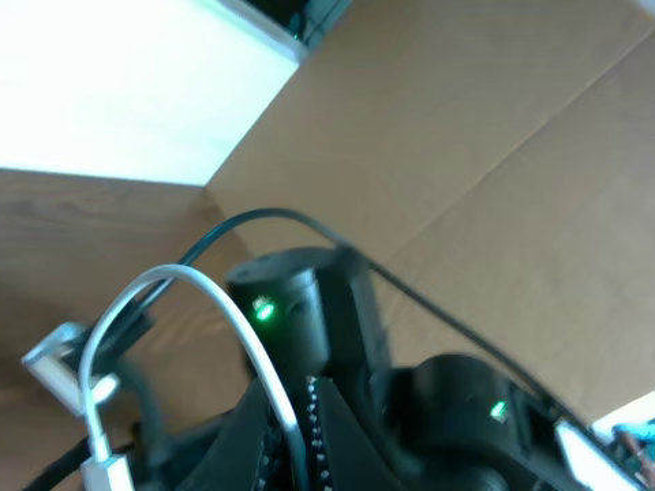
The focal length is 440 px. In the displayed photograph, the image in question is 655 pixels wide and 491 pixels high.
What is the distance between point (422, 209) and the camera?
2.656 feet

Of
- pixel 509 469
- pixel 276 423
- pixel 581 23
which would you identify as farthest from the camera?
pixel 581 23

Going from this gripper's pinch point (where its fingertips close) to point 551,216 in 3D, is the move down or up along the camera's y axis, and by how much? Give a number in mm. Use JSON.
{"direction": "up", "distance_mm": 80}

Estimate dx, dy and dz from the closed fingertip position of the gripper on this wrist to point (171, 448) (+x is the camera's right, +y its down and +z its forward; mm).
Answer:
(-66, 62, 109)

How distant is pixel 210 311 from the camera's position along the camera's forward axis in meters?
0.756

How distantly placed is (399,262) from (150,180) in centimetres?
52.0

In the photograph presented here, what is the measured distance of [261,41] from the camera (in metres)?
0.773

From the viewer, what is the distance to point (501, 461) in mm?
184

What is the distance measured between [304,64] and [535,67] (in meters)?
0.417

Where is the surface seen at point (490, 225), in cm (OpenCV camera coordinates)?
(27.1, -3.3, 76.4)

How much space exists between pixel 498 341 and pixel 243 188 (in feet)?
1.943

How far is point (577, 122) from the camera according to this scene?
69.6 centimetres

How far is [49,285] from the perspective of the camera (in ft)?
1.799

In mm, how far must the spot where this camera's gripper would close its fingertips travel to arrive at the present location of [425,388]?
148

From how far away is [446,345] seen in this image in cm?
81.8

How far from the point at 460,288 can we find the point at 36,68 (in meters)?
0.724

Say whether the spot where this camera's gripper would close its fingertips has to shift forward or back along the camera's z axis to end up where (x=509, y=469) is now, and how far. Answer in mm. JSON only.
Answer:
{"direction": "forward", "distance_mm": 88}

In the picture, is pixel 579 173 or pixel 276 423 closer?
pixel 276 423

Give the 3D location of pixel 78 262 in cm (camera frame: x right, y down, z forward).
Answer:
(-35.8, 2.5, 60.9)

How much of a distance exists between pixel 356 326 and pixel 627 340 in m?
0.680

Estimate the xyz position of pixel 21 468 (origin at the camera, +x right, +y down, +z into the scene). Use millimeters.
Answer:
(-294, 214, 399)

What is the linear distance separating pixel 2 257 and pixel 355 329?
0.537 metres

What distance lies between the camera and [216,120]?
0.861 m

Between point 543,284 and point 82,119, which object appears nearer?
point 82,119

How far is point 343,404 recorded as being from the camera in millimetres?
80

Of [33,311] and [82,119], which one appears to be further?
[82,119]

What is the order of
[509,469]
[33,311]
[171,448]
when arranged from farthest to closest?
[33,311], [171,448], [509,469]
